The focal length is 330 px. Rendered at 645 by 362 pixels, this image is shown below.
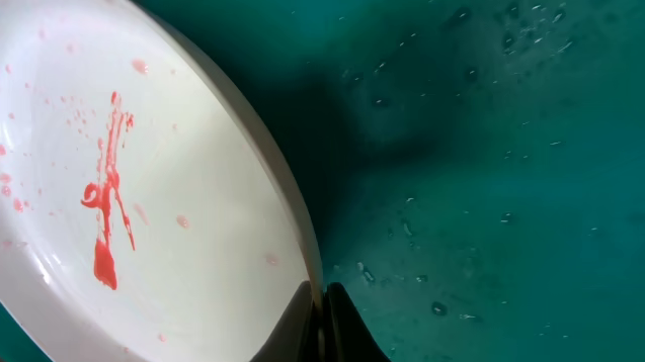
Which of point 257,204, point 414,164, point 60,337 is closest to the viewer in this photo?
point 257,204

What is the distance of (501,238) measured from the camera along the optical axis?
12.2 centimetres

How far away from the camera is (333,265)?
0.479 ft

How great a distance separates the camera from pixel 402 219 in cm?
13.0

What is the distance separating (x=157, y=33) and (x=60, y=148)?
2.56 inches

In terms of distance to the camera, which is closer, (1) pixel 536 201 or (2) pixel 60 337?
(1) pixel 536 201

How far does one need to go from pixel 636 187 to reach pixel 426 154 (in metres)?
0.07

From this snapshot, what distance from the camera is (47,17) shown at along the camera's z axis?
107 millimetres

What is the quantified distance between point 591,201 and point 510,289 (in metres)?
0.04

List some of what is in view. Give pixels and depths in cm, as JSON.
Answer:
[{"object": "white plate", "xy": [172, 232], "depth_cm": 11.4}, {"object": "teal tray", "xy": [485, 151], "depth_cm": 11.4}]

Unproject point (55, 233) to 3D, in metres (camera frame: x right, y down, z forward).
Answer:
(-0.115, 0.022, 0.139)

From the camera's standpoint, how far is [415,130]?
119 mm

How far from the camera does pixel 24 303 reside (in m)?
0.15

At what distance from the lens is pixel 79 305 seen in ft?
0.48

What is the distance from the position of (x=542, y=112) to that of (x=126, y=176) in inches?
5.63

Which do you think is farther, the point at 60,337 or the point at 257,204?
the point at 60,337

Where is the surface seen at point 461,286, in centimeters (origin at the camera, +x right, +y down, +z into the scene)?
(5.6, 4.3, 13.2)

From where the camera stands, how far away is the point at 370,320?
5.87 inches
